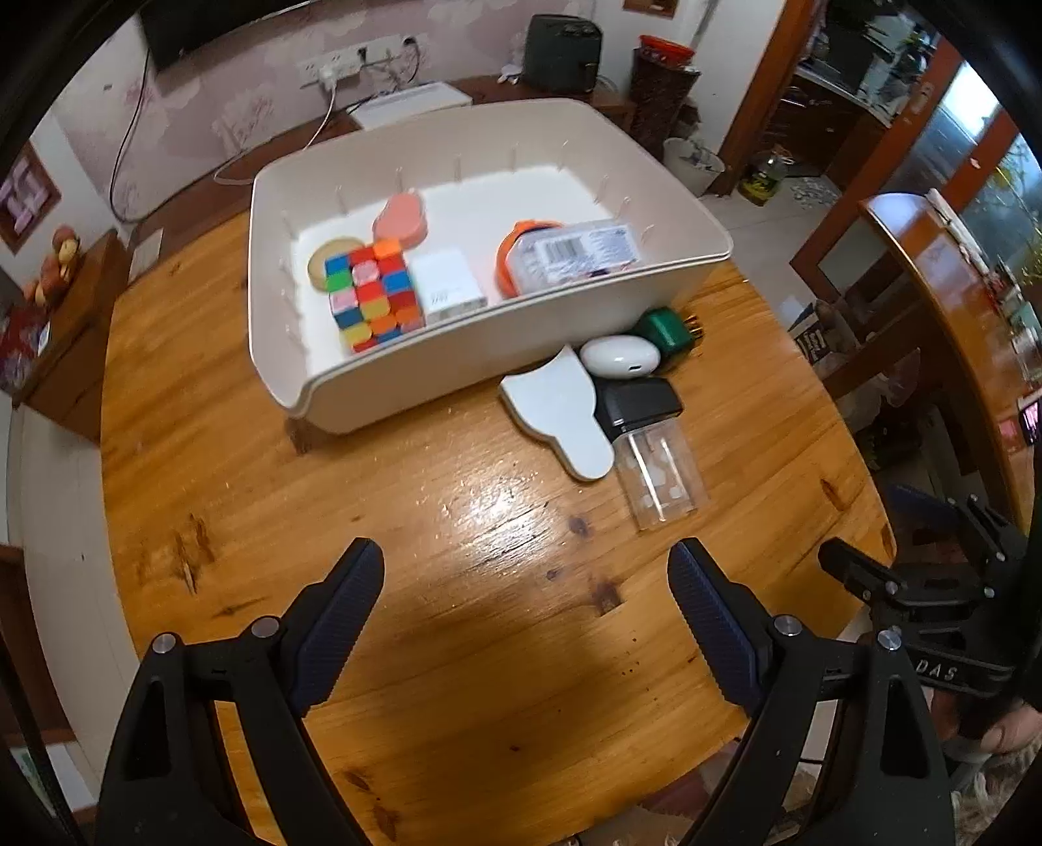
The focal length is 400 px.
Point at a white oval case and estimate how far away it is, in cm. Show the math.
Pixel: (619, 355)
Endpoints: (579, 356), (660, 356)
Apparent span = 660 - 579 = 81 px
True span ≈ 5.4 cm
Depth = focal length * true span / apparent span = 400 * 5.4 / 81 = 26.7 cm
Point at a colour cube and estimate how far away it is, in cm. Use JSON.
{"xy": [372, 293], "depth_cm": 22.3}
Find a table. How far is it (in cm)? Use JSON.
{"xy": [391, 521], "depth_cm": 23.4}
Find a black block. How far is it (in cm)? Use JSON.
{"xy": [642, 401], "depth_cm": 25.0}
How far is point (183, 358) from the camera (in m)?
0.257
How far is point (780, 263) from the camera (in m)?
1.279
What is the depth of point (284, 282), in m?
0.257
